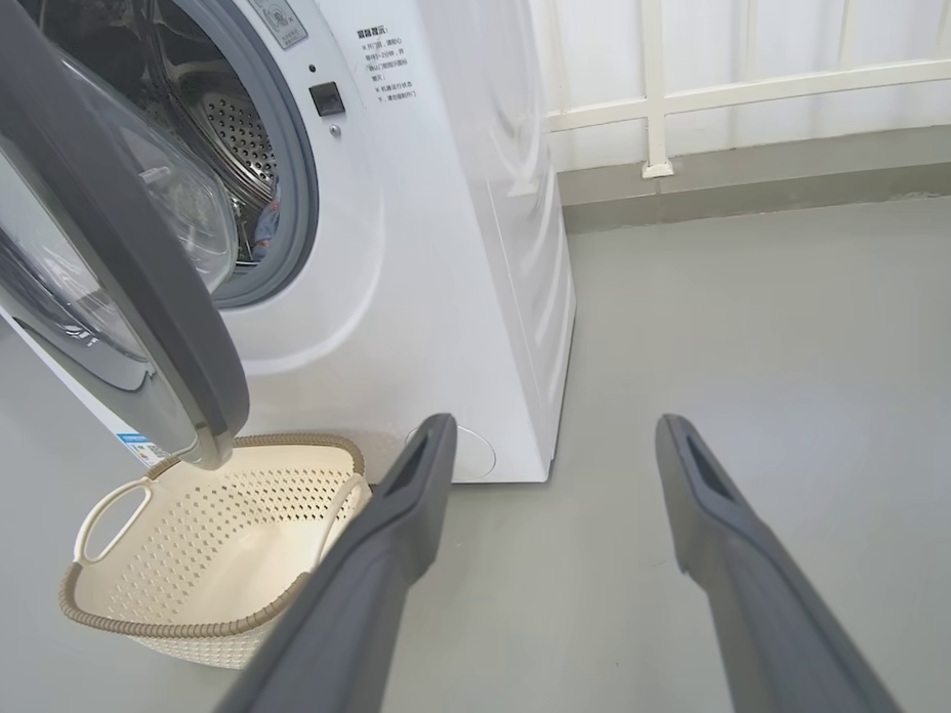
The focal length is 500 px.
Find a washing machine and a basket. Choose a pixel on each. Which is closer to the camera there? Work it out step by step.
Washing machine: pixel (315, 244), depth ≈ 46.2 cm
Basket: pixel (196, 577), depth ≈ 59.9 cm
Comparison: 46.2 < 59.9
Answer: washing machine
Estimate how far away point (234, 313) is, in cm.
52.1
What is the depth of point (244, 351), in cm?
54.7
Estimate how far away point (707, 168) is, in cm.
120.6
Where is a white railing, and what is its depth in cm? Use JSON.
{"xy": [647, 109], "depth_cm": 111.5}
